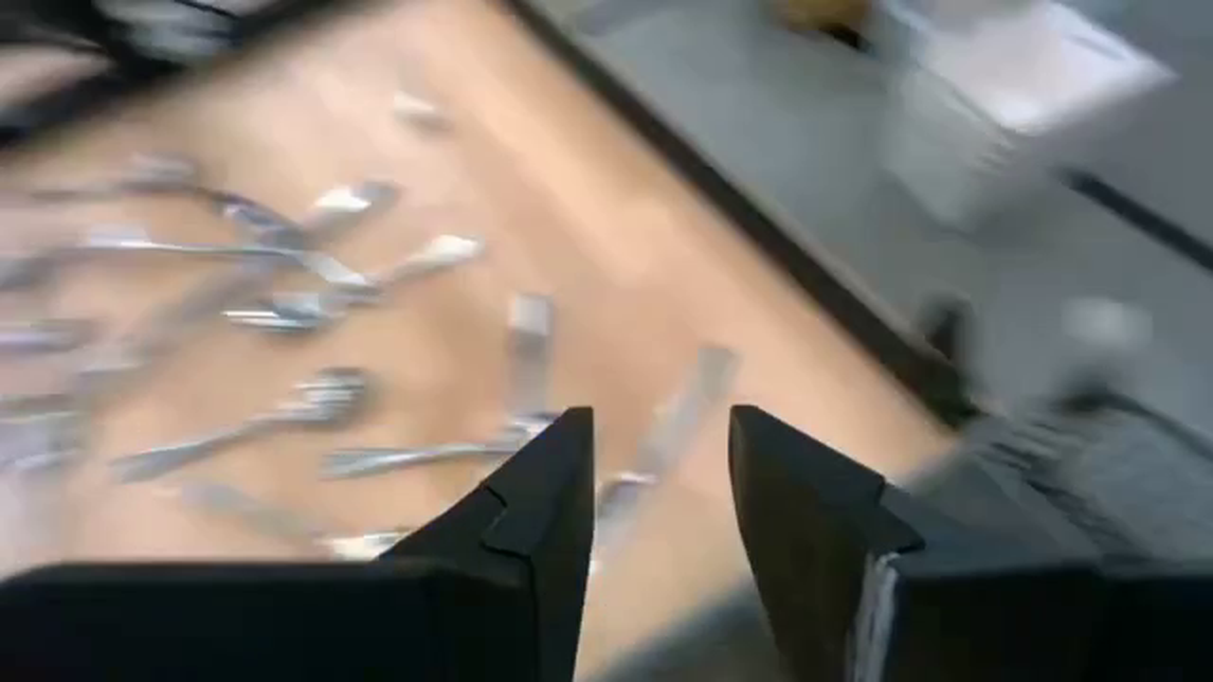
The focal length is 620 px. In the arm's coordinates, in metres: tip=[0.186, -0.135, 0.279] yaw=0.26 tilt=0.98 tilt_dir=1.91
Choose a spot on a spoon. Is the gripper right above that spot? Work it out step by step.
Spoon: at (330, 400)
Where the gripper would land: (682, 667)
Offset right in the picture ≈ -0.239 m
Offset up in the picture ≈ 0.170 m
Picture right, in the arm's axes = (cos(yaw), sin(yaw)) = (cos(0.26), sin(0.26)) = (0.966, 0.257)
Picture up, in the arm's axes = (-sin(yaw), cos(yaw)) = (-0.257, 0.966)
Move = offset right × picture right + offset up × picture up = -0.239 × (0.966, 0.257) + 0.170 × (-0.257, 0.966) = (-0.275, 0.103) m
Target = tip + move = (0.186, -0.135) + (-0.275, 0.103) = (-0.089, -0.032) m
Distance to move = √((-0.275)² + 0.103²) = 0.294 m
Lined up (within 0.02 m)? 0.294 ≥ 0.02, so no
